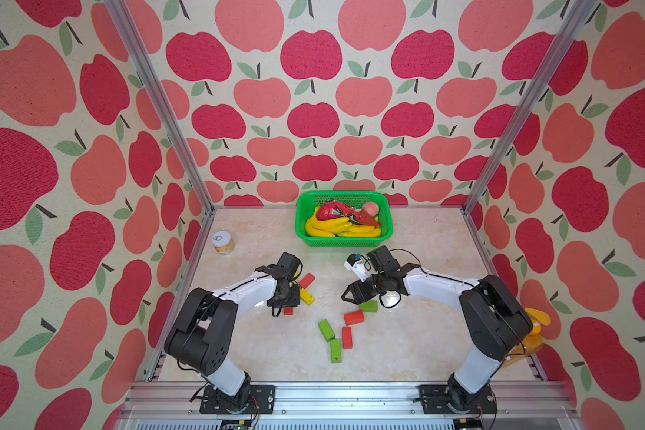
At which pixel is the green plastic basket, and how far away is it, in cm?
(306, 201), 115.3 cm
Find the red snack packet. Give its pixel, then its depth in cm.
(328, 210), 110.4 cm
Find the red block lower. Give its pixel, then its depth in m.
(347, 332), 0.863 m
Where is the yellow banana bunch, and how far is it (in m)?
(343, 227), 1.049 m
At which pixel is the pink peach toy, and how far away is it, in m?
(373, 208), 1.135 m
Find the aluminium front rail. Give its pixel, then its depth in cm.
(556, 420), 72.9 cm
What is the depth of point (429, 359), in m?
0.829
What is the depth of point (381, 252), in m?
0.763
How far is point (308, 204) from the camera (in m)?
1.153
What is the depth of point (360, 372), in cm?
80.4
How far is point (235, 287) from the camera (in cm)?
55.3
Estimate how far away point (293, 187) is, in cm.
119.0
